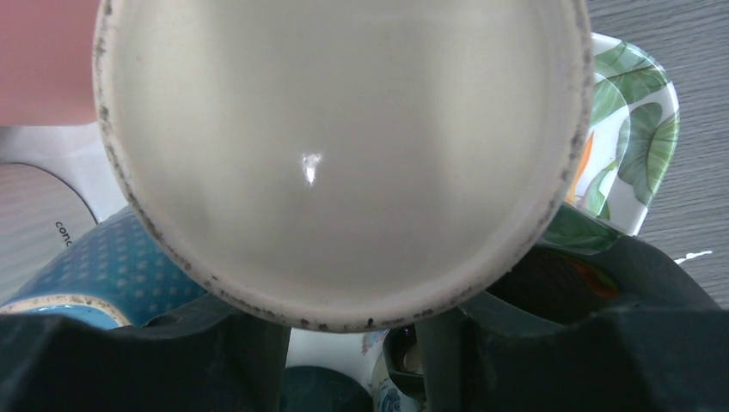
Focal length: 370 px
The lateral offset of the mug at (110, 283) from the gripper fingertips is 7.1 centimeters left.
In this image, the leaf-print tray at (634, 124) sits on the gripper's right.
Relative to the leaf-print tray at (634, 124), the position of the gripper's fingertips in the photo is lower.
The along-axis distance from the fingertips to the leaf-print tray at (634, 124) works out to 6.6 centimeters.
